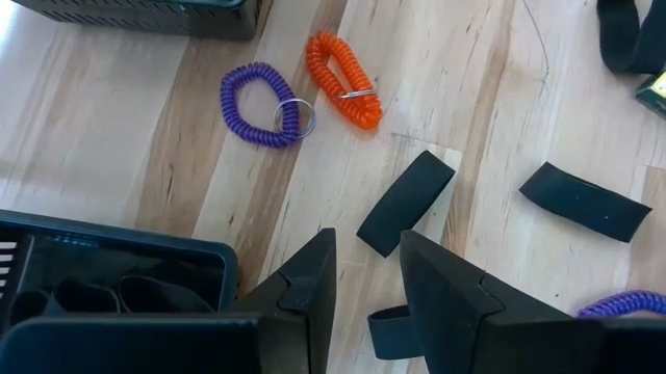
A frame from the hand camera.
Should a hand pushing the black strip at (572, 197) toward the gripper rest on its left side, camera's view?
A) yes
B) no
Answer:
B
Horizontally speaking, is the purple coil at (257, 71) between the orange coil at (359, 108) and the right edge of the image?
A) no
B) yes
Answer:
A
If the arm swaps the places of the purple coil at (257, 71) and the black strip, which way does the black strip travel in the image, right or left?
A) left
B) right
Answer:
A
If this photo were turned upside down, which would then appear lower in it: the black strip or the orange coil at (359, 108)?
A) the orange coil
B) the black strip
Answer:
A
